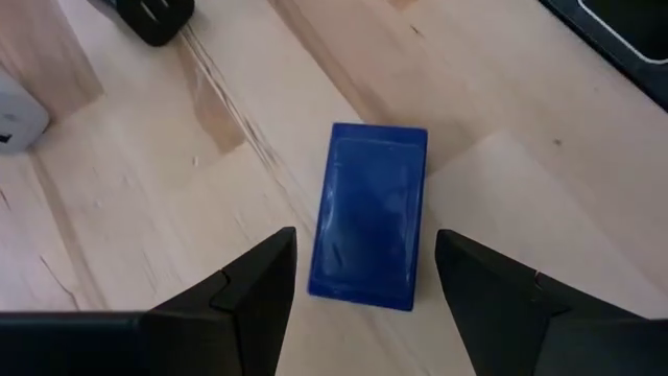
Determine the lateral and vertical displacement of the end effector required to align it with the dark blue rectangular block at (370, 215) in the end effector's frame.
right: 0.001 metres / up: 0.009 metres
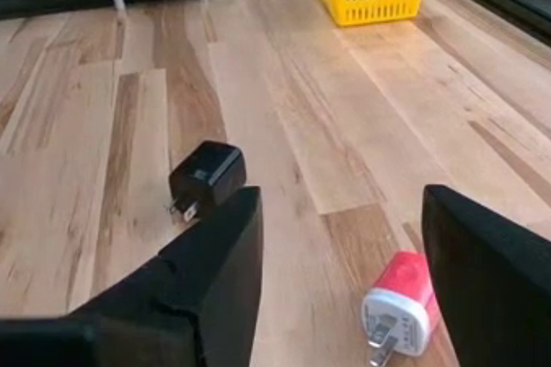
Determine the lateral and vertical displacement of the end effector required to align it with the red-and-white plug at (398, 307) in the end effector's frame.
right: 0.031 metres / down: 0.097 metres
